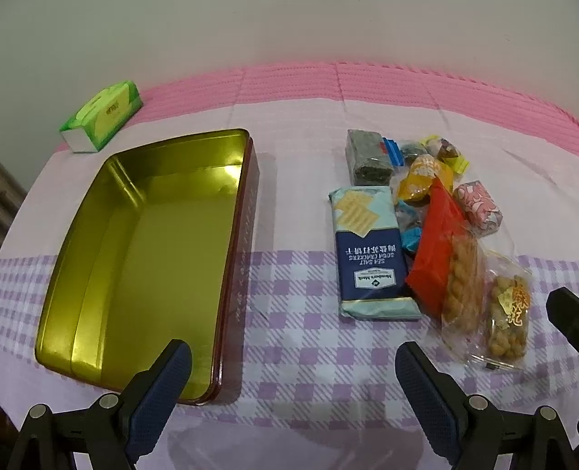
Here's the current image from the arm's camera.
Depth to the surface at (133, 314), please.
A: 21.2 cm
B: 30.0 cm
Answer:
A
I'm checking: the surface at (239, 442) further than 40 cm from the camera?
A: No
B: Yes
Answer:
A
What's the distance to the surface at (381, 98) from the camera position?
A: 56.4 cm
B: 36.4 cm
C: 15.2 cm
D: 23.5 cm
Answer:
B
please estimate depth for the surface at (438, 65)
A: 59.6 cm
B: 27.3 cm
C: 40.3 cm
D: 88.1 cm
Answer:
C
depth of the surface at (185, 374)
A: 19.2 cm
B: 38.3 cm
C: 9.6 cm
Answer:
C
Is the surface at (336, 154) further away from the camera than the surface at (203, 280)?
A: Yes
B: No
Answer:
A
